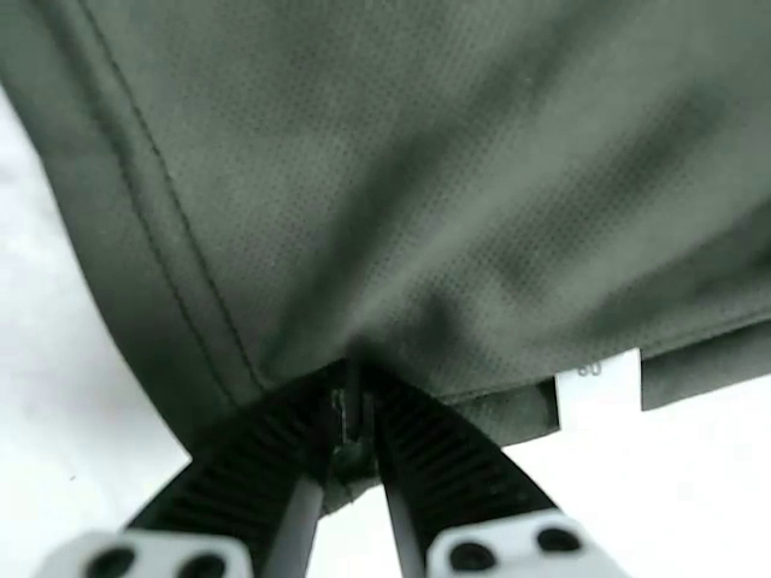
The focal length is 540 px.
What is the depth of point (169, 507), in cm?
8.3
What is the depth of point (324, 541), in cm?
14.8
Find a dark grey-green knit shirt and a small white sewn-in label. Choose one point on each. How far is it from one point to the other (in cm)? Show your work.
Dark grey-green knit shirt: at (422, 181), depth: about 10.7 cm
Small white sewn-in label: at (596, 383), depth: about 12.6 cm
Gap across the image: about 6.0 cm
Depth gap = 12.6 - 10.7 = 1.9 cm
Distance = sqrt(gap across the image^2 + depth gap^2) = sqrt(6.0^2 + 1.9^2) = 6.3 cm
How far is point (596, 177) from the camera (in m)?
0.108
